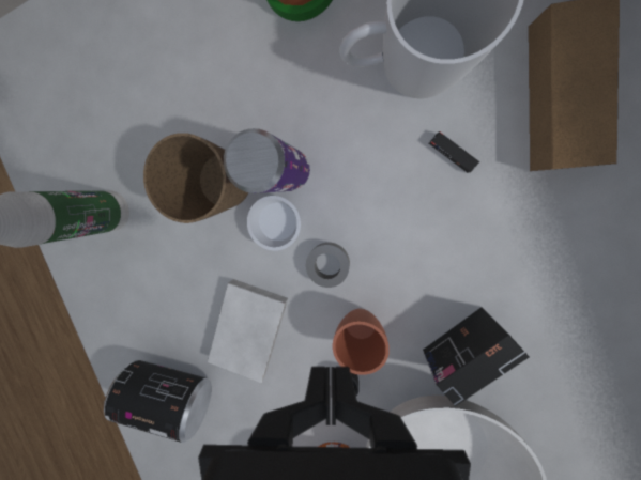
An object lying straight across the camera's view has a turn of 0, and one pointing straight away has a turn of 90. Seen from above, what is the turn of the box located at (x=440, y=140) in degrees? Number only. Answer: 38
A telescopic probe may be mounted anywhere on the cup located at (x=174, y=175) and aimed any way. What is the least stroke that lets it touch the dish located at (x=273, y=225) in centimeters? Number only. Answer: 1.6
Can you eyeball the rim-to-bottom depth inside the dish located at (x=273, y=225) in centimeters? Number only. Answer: 1.8
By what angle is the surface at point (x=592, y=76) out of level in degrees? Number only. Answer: 0
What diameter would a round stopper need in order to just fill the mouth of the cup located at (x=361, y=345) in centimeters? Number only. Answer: 5.4
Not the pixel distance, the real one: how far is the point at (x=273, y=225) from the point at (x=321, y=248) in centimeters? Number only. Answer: 6.9
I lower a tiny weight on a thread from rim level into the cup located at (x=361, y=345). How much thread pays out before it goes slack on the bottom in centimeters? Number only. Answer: 5.7
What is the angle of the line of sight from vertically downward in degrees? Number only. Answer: 12
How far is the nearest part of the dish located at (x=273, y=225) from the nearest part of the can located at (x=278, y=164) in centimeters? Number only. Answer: 0.7
